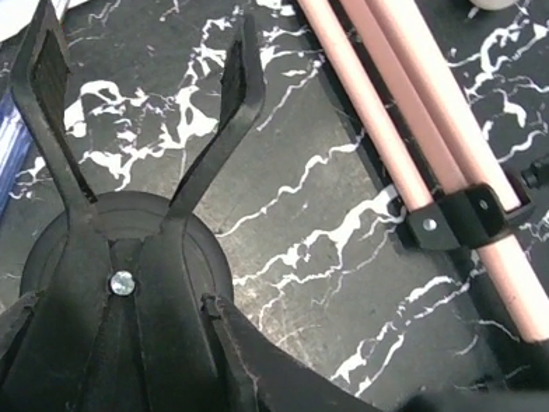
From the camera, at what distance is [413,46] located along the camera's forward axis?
0.321m

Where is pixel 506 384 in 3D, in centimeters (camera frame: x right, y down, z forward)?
(12.1, 9.6, 34.9)

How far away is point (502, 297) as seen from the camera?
0.333m

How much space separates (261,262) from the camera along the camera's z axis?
32.8 centimetres

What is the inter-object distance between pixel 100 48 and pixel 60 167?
22.4 cm

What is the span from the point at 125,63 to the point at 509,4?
0.686 feet

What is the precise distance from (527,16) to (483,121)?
0.068 metres

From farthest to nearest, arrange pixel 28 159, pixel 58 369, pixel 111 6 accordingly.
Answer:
pixel 111 6
pixel 28 159
pixel 58 369

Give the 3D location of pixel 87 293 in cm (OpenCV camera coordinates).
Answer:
(-3.5, 1.6, 10.8)

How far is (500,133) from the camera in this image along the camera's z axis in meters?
0.370

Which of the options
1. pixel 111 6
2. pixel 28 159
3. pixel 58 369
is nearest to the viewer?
pixel 58 369

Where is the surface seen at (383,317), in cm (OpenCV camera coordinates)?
(5.6, 6.0, 34.0)

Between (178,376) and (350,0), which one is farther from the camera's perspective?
(350,0)

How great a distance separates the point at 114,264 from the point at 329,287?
231 millimetres

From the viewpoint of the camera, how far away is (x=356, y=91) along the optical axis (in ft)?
1.114

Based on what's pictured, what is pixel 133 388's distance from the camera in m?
0.104

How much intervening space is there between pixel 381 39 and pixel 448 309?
0.483 ft

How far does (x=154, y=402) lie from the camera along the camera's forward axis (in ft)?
0.333

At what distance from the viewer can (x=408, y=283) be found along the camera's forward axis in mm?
346

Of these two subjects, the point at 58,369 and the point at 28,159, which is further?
the point at 28,159

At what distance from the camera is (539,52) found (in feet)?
1.252

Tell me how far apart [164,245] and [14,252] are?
0.213 metres

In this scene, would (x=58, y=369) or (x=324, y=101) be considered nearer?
(x=58, y=369)
